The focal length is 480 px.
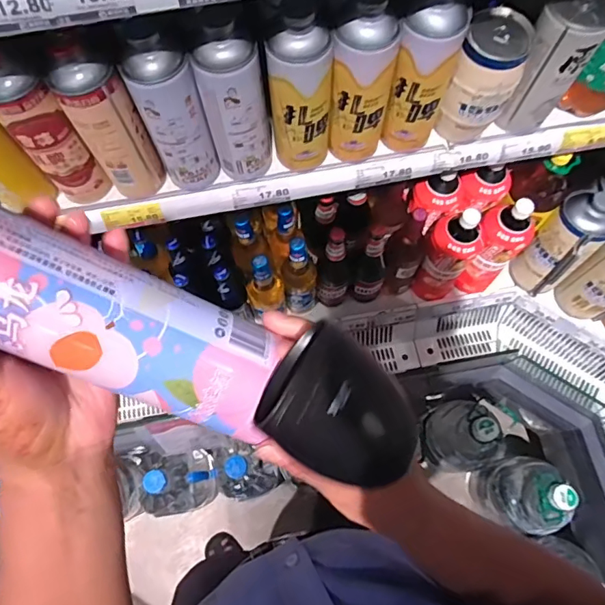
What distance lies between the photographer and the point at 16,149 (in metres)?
0.598

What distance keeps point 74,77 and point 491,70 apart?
49.1 cm

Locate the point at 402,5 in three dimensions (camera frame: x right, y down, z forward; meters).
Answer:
(0.112, -0.333, 0.531)

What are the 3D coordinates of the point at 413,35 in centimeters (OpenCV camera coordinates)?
(12.7, -30.4, 54.0)

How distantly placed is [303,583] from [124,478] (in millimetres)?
888

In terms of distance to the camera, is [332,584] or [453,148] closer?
[332,584]

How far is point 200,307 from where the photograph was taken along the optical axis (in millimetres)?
260

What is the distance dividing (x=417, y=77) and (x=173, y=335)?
49.7 cm

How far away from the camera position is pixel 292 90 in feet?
1.858

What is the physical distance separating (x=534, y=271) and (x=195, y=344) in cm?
92.9

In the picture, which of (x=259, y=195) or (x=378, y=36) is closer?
(x=378, y=36)

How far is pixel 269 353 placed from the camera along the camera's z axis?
26.7cm

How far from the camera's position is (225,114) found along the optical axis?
576mm

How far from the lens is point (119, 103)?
549 millimetres

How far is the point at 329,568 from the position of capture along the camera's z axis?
14.68 inches

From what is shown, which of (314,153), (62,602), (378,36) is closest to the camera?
(62,602)

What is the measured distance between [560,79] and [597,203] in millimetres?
314

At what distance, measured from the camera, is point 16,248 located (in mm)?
220

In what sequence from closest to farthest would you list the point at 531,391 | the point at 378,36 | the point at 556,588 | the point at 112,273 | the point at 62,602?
the point at 112,273
the point at 62,602
the point at 556,588
the point at 378,36
the point at 531,391

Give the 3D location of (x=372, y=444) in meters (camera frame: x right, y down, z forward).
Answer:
(0.034, 0.068, 0.234)

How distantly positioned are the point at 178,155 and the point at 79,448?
45.5 cm

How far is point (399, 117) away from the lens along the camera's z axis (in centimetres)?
65.8
